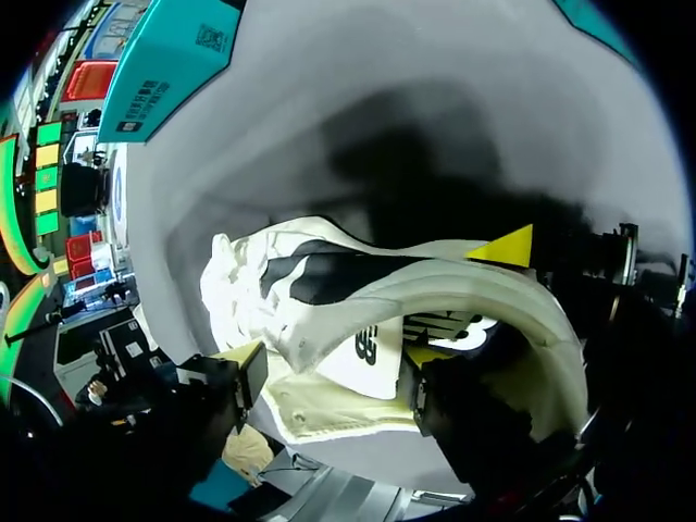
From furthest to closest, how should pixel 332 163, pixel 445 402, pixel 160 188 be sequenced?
pixel 160 188
pixel 332 163
pixel 445 402

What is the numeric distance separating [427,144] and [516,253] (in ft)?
0.30

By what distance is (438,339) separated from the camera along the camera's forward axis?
117 millimetres

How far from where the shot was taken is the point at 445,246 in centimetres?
13.4

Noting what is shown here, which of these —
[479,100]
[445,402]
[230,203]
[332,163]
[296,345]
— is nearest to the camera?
[445,402]

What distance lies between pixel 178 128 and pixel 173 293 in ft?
1.00

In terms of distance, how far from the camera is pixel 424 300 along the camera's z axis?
2.87 inches

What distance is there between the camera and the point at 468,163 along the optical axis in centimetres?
12.3

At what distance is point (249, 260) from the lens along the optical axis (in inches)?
5.77

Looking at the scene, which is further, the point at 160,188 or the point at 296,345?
the point at 160,188

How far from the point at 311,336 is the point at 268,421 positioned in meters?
0.36

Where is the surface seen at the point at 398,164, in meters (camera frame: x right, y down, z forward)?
(0.040, -0.065, 0.144)

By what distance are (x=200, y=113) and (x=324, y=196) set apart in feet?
0.80

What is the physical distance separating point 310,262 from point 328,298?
0.03 meters

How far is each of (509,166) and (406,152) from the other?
7.2 centimetres

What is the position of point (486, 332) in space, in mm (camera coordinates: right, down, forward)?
(79, 39, 102)

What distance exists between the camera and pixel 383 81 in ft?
0.43

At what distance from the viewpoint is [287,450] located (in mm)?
778

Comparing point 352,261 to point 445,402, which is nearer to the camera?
point 445,402

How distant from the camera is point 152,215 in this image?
356mm

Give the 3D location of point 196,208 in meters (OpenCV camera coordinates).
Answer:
(-0.194, -0.070, 0.261)

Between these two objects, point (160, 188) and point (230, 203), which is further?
point (160, 188)

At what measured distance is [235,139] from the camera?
8.07 inches
